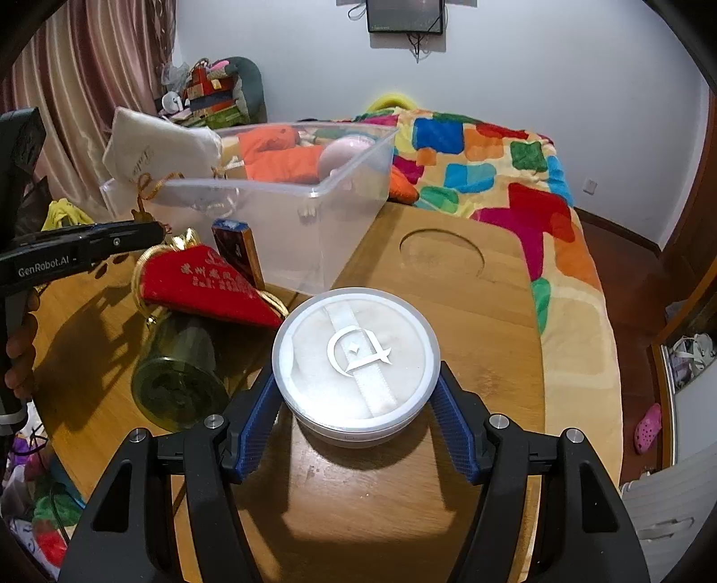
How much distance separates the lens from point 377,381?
0.093 m

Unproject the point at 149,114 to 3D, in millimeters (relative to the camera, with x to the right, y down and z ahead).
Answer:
(-1368, -1235, 1161)

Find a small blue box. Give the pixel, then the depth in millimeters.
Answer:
(238, 256), 154 millimeters

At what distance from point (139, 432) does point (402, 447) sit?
0.346ft

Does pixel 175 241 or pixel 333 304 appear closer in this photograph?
pixel 333 304

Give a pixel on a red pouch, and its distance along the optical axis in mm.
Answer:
(202, 287), 116 mm

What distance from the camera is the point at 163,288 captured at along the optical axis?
97 millimetres

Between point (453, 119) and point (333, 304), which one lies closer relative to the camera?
point (333, 304)

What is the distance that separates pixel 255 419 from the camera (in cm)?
7.8

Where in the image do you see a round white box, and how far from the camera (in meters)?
(354, 354), 0.101 meters

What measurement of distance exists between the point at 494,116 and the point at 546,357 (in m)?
1.500

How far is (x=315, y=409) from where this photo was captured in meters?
0.087

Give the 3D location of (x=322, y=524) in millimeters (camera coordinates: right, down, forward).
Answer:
(-13, 94, 86)

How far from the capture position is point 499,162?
20.63 inches

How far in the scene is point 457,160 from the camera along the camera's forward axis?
587 millimetres

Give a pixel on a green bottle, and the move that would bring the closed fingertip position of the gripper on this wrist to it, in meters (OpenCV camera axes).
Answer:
(179, 381), offset (-0.071, -0.003, -0.037)

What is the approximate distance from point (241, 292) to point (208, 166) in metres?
0.120

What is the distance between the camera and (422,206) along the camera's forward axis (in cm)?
47.7

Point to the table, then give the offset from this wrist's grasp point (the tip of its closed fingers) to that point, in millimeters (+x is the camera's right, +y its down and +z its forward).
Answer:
(448, 292), offset (63, -40, 49)

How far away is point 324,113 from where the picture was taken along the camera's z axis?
4.845 feet

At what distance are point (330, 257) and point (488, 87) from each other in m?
1.605

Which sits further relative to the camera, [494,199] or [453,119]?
[453,119]
